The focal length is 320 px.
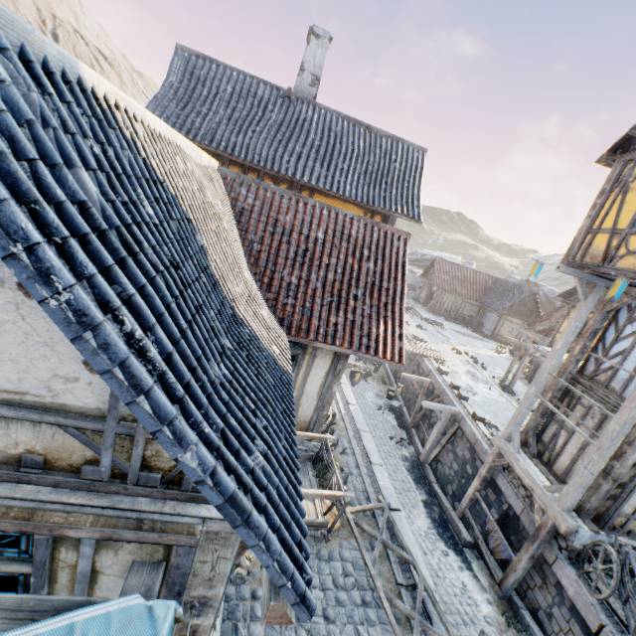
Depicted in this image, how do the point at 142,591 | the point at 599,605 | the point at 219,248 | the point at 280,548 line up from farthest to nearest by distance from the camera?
1. the point at 599,605
2. the point at 219,248
3. the point at 142,591
4. the point at 280,548

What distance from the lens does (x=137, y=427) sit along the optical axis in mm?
2439

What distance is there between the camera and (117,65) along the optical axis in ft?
206

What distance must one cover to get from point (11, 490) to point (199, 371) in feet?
5.77

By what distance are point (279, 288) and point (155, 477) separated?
5319 mm

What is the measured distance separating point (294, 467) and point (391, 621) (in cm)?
453

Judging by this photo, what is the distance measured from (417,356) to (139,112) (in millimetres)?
19725

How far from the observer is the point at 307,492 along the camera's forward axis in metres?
6.17

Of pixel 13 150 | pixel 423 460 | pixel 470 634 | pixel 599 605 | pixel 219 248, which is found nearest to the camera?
pixel 13 150

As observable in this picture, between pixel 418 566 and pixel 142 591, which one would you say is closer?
pixel 142 591

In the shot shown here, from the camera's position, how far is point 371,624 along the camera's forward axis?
540 centimetres

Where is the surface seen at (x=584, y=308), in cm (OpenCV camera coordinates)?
(789, -28, 940)

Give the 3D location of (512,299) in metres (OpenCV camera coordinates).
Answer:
(19.47, -1.84, 31.88)

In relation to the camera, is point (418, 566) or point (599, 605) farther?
point (599, 605)

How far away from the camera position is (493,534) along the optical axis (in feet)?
32.8

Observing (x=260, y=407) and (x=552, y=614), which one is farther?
(x=552, y=614)

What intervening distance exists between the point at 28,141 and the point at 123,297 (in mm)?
805

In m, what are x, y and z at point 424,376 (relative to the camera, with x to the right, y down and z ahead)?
(6.40, 3.48, 19.05)

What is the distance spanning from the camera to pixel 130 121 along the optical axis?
2.98 meters

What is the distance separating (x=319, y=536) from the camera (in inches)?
256

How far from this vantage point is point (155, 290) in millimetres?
2123

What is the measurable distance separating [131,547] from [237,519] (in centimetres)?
136

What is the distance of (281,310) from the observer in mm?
7352
